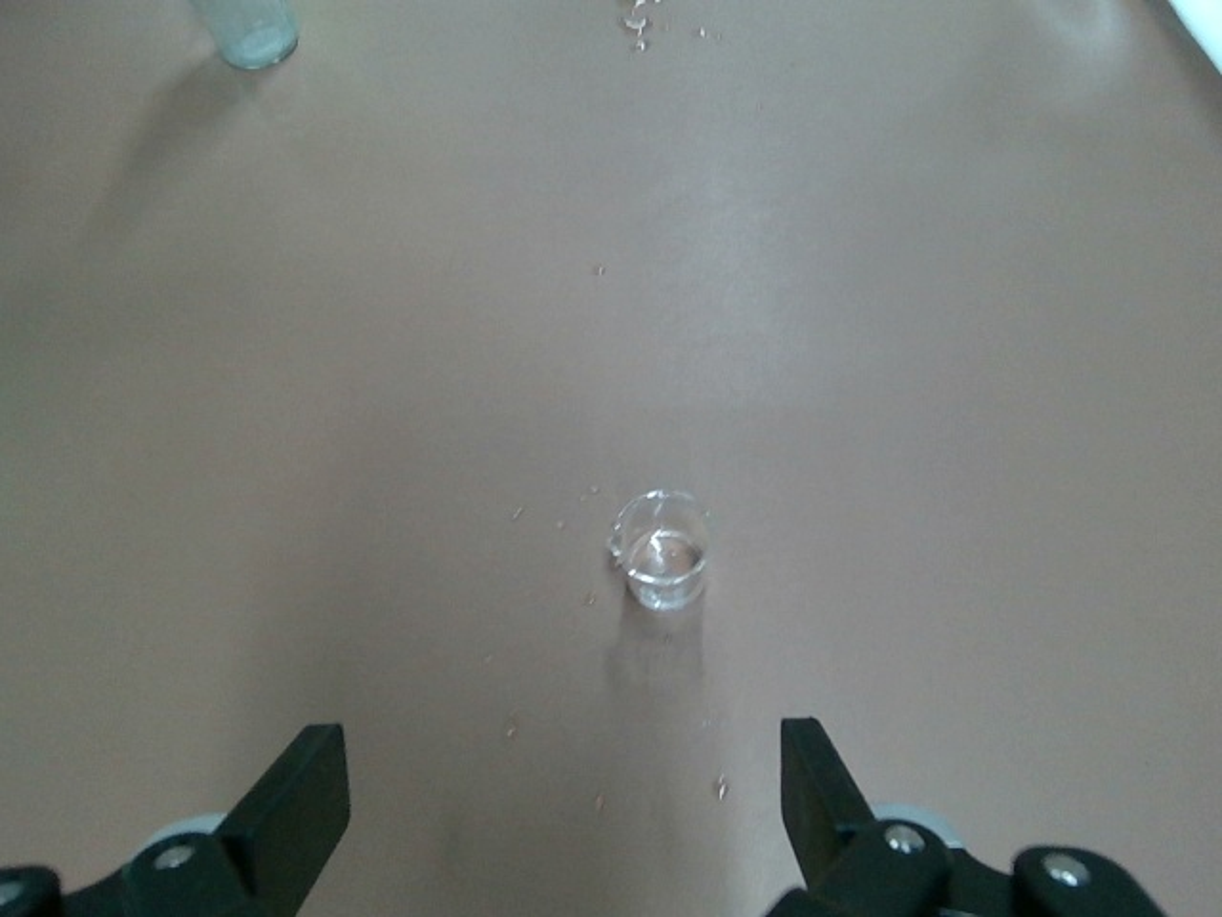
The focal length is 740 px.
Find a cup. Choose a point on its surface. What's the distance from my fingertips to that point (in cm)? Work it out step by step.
Where the fingertips would meet: at (566, 730), depth ~ 16.4 cm
Cup: at (659, 533), depth ~ 43.0 cm
Forward = object depth - fingertip depth = 43.0 - 16.4 = 26.6 cm
Right of the fingertips ~ 3.7 cm
Down from the fingertips ~ -1.8 cm
Total distance = sqrt(forward**2 + right**2 + down**2) = sqrt(26.6**2 + 3.7**2 + (-1.8)**2) = 26.9 cm
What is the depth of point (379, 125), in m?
0.625
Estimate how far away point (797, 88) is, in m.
0.596
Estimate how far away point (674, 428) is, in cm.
46.2
